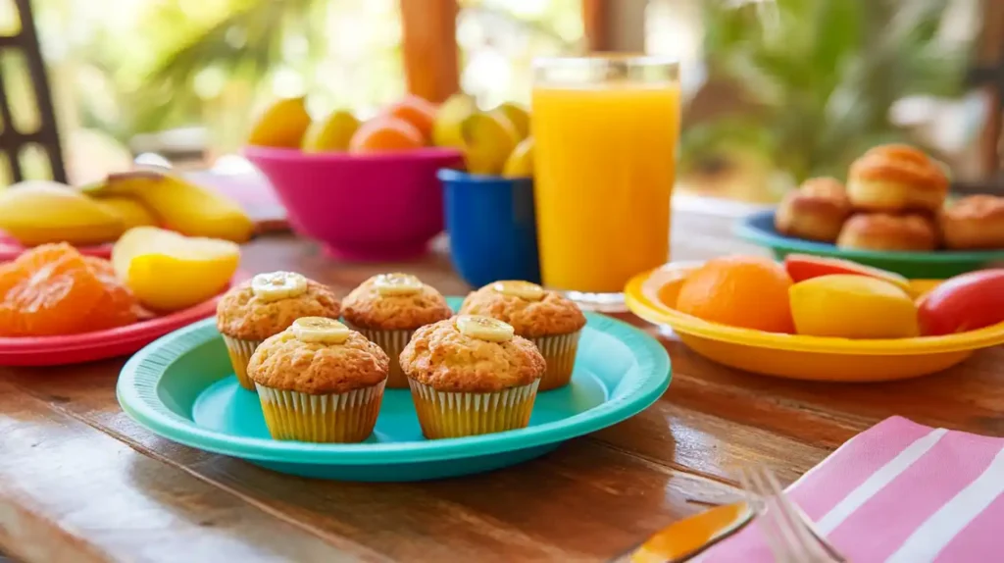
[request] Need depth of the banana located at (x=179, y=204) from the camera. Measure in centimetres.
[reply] 81.3cm
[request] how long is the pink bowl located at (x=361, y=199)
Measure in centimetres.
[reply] 13.1cm
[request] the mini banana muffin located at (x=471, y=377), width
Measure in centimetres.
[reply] 5.7cm
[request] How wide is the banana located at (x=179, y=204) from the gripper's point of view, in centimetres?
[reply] 3.4cm
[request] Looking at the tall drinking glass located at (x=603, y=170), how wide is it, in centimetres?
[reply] 7.7cm
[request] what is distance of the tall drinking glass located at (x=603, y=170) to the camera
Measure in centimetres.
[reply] 69.7cm
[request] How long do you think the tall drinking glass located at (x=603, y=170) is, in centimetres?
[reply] 14.1cm
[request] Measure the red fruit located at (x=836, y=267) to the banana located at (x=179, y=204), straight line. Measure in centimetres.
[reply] 42.4cm
